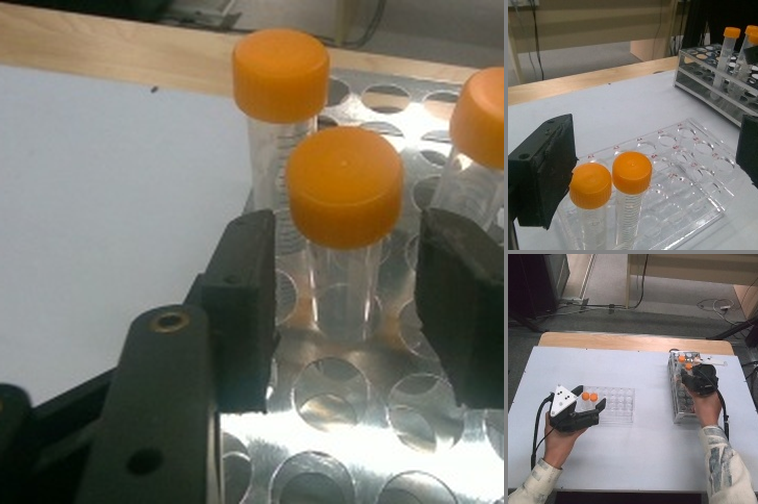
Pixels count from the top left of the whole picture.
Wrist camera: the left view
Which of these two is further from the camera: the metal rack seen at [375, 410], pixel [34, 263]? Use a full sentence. Between the metal rack seen at [375, 410] and pixel [34, 263], the object deeper in the scene is pixel [34, 263].
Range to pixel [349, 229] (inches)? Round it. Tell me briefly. Pixel [349, 229] has a depth from the camera of 3 in.
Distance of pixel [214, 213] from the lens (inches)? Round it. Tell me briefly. From the lens, pixel [214, 213] is about 10 in away.
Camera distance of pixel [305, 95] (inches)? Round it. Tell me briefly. Pixel [305, 95] is at a depth of 4 in.
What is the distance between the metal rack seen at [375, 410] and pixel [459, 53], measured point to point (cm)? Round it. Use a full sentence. The estimated distance from pixel [459, 53] to the metal rack seen at [375, 410] is 164 cm.
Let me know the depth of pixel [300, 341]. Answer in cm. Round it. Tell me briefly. The range from the camera to pixel [300, 341] is 12 cm.
